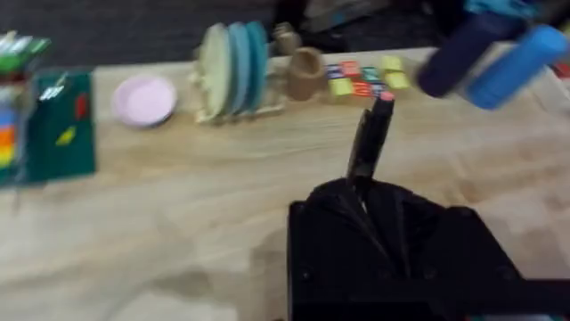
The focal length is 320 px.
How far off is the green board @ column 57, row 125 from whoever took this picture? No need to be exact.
Somewhere near 424mm.
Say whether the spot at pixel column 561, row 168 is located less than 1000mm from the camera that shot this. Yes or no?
yes
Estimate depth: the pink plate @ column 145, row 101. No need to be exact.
About 458mm.
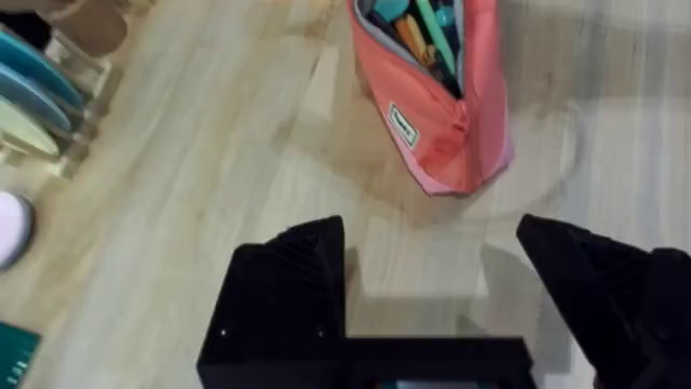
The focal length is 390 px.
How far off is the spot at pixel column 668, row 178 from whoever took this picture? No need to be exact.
Somewhere near 298mm.
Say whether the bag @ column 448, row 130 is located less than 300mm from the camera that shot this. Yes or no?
yes
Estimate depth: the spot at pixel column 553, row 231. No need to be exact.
About 180mm.
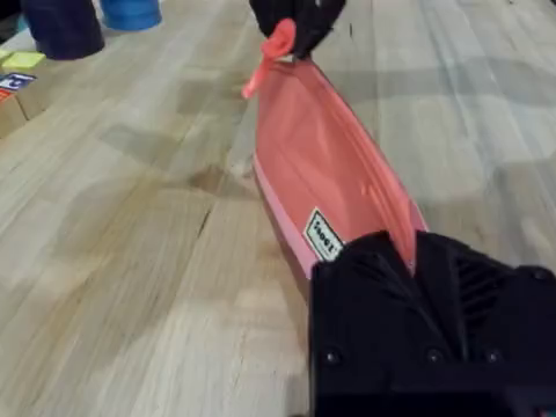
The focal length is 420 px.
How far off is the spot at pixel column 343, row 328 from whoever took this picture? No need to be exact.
Somewhere near 115mm.
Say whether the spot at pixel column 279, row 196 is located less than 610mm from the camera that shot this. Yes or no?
yes
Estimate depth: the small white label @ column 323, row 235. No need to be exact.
About 223mm.
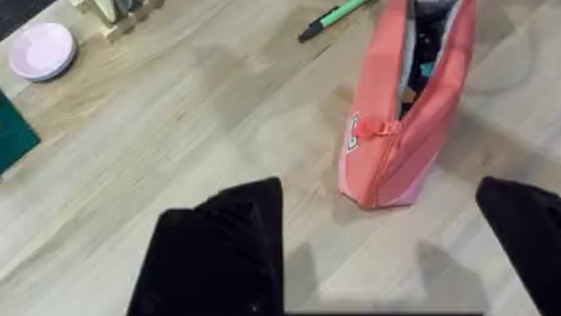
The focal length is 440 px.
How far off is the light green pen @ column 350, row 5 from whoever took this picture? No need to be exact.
Somewhere near 513mm.
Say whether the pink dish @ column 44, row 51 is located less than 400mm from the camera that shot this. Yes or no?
no
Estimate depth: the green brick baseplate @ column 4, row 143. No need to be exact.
About 505mm.
